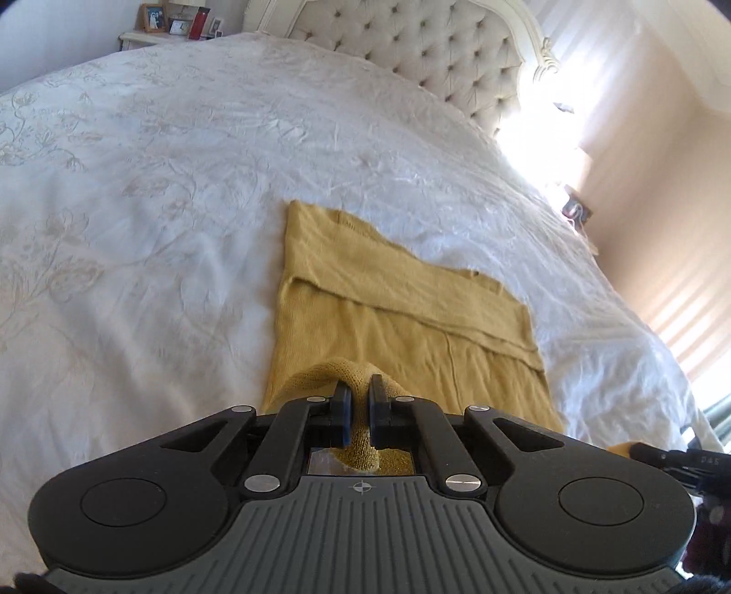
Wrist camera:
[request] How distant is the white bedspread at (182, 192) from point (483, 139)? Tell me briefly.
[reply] The 3D distance between point (483, 139) and the white bedspread at (182, 192) comes to 1.351m.
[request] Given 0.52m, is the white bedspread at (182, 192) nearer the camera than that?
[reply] yes
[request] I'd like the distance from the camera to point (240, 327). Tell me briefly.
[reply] Point (240, 327) is at a depth of 0.280m.
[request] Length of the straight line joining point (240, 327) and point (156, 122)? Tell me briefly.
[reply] Taking depth into account, point (240, 327) and point (156, 122) are 0.412m apart.
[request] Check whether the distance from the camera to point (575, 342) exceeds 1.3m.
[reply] no
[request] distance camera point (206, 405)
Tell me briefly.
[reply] From where the picture was taken, point (206, 405) is about 0.218m away.
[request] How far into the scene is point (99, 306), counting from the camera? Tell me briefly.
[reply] The z-distance from the camera to point (99, 306) is 0.216m.
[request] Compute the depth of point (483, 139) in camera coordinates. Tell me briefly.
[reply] The estimated depth of point (483, 139) from the camera is 1.302m.
